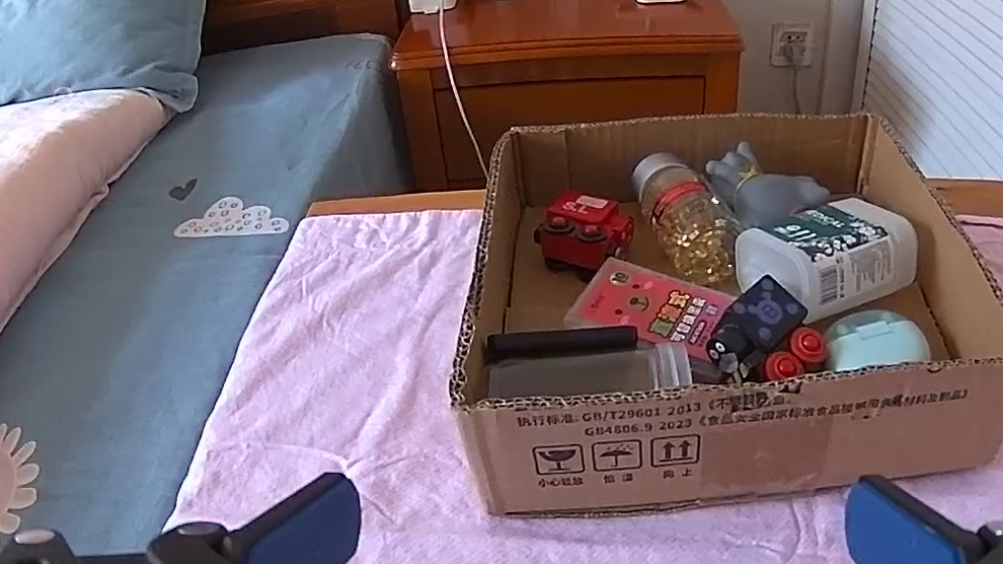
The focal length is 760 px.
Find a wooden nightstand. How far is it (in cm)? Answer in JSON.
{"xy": [570, 56], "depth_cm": 97.6}
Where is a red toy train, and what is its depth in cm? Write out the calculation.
Position in the image: (584, 226)
Edges: (541, 223), (628, 248)
Span in the image = sqrt((628 - 541)^2 + (248 - 223)^2) = 91 px
Actual span: about 5.3 cm
Depth = focal length * actual span / span in the image = 760 * 5.3 / 91 = 44.3 cm
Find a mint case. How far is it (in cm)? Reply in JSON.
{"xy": [874, 344], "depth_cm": 36.2}
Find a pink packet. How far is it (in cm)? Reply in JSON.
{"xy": [652, 305], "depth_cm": 40.4}
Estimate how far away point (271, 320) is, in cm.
45.2
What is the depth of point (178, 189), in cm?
75.4
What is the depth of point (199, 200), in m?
0.737
